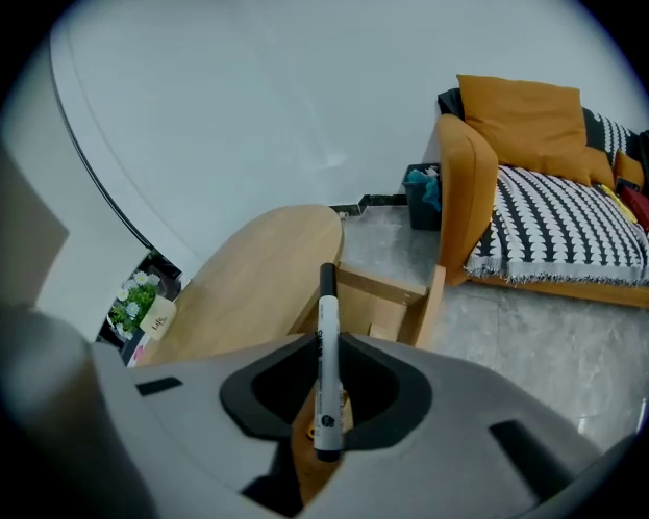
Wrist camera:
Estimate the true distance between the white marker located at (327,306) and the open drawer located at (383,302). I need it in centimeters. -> Close to 19.9 centimeters.
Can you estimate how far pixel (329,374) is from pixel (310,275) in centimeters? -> I'd say 15.9 centimeters.
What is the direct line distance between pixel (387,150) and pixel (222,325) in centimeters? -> About 104.0 centimeters, straight-line.
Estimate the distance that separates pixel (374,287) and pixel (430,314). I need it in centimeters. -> The distance is about 11.1 centimeters.
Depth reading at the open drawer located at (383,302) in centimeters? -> 28.2 centimeters from the camera.
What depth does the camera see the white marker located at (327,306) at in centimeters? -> Looks like 12.2 centimeters.
